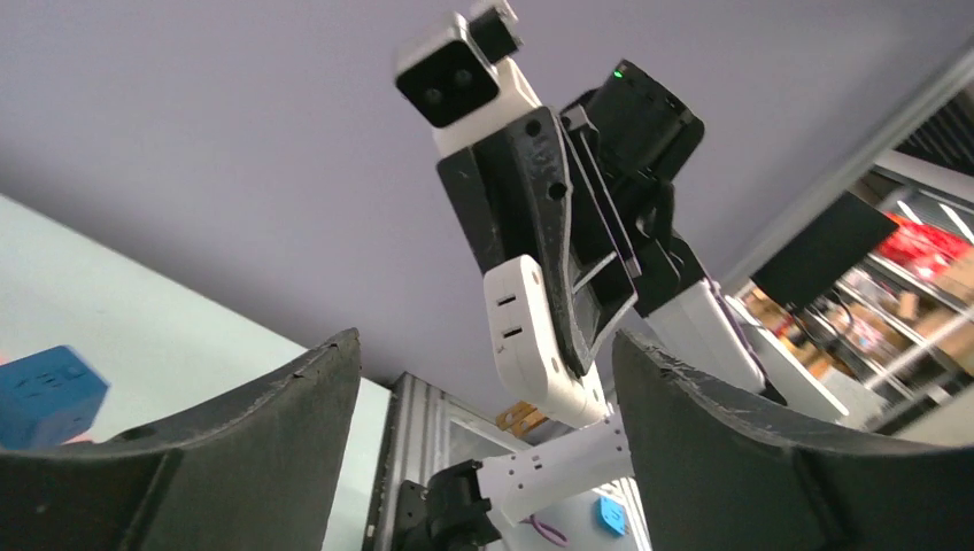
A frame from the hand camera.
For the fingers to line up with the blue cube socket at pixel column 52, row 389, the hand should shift 0.354 meters left.
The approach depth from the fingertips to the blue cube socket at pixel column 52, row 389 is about 0.105 meters.
